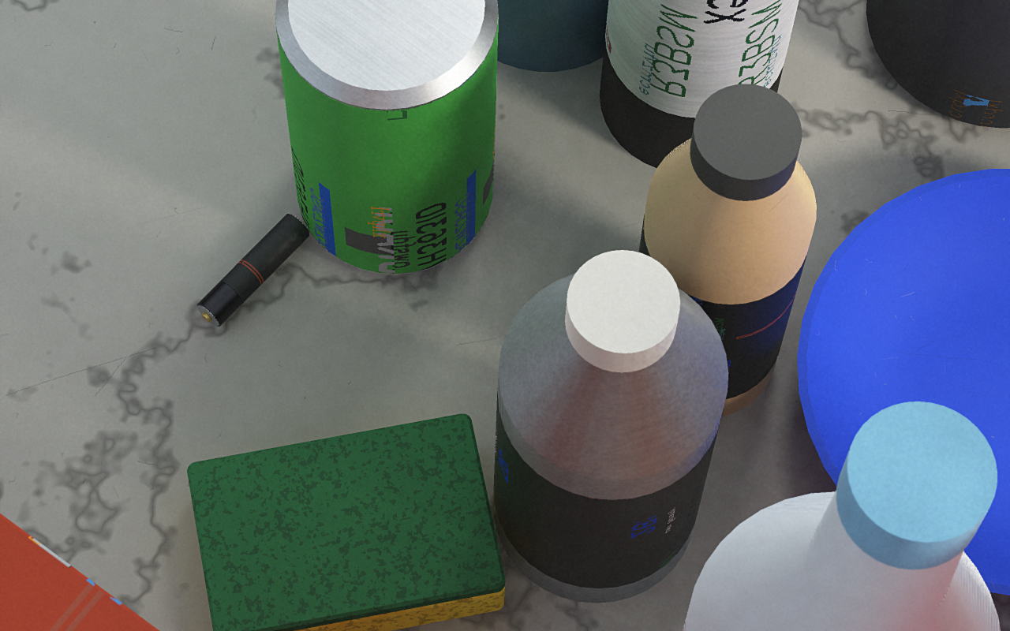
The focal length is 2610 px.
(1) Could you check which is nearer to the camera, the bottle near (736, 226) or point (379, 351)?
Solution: The bottle near (736, 226).
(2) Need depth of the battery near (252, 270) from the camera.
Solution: 85.7 centimeters.
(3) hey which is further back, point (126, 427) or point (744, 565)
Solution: Point (126, 427).
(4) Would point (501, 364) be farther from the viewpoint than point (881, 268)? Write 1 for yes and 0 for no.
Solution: 0
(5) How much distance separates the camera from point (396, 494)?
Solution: 81.0 centimeters.
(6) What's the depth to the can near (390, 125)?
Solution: 76.9 centimeters.
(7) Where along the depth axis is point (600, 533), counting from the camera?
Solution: 76.3 centimeters.
